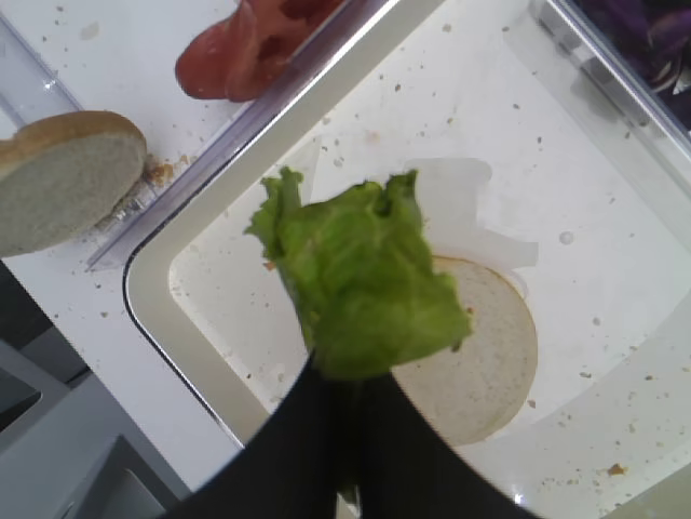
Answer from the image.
The real-world distance between the spot at pixel (567, 43) and the spot at pixel (242, 150) is approximately 15.0 centimeters.
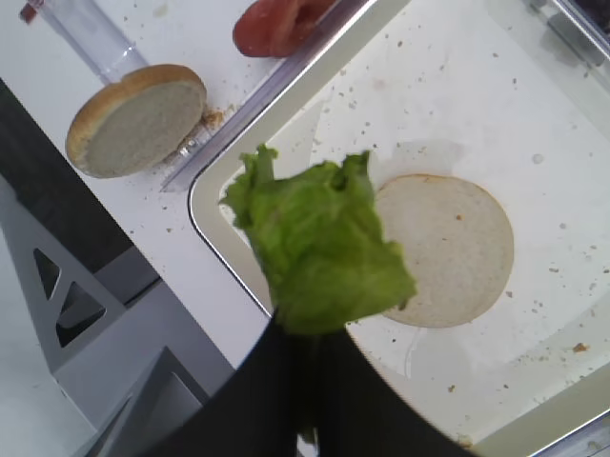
The real-world distance between the spot at pixel (46, 109) and the spot at pixel (306, 403) is approximately 32.9 centimeters.
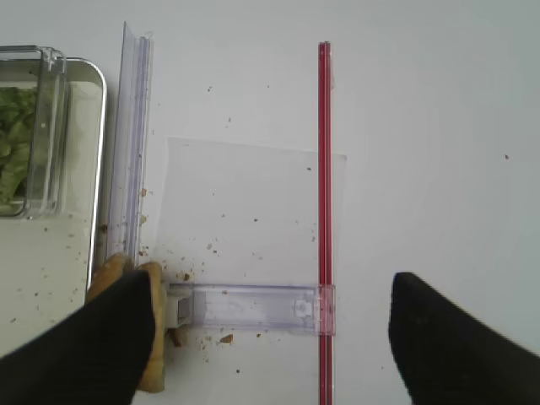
The real-world distance between the spot at pixel (82, 267) and the spot at pixel (196, 51) is approximately 21.2 centimeters.
